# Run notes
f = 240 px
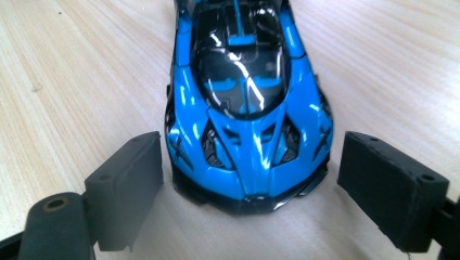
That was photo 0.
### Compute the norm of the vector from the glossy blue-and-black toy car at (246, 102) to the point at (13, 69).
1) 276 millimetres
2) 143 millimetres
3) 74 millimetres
2

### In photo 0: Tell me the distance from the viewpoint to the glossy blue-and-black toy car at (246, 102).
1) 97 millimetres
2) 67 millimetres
1

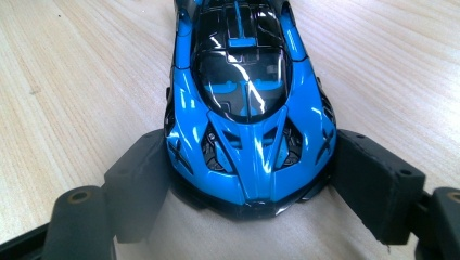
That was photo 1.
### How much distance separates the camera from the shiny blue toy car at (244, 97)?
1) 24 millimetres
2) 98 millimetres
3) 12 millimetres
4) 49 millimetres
2

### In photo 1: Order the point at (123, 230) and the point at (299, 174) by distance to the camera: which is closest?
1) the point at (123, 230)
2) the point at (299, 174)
1

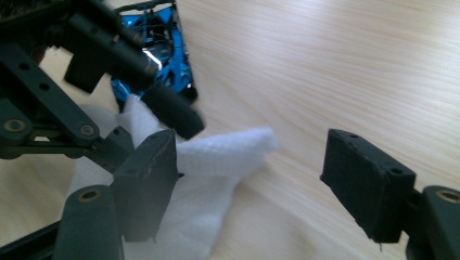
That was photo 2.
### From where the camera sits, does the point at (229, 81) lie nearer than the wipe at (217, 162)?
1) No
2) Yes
1

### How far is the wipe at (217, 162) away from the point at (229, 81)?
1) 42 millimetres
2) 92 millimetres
2

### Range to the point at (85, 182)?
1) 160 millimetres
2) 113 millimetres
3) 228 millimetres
1

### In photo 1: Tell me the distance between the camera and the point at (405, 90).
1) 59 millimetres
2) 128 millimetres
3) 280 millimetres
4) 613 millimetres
2

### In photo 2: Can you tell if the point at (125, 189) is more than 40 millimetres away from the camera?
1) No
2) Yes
2

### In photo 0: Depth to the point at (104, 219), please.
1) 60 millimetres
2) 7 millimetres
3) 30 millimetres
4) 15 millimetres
1

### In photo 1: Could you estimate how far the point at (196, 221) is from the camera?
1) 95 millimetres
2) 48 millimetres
1

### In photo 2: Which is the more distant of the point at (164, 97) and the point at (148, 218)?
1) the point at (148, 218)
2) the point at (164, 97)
2

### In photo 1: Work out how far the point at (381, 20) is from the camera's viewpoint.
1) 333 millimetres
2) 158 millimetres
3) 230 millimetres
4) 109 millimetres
2

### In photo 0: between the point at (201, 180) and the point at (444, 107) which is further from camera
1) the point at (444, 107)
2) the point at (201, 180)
1

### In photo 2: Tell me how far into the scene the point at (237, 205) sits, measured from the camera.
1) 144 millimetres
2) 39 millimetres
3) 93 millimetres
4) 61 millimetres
1

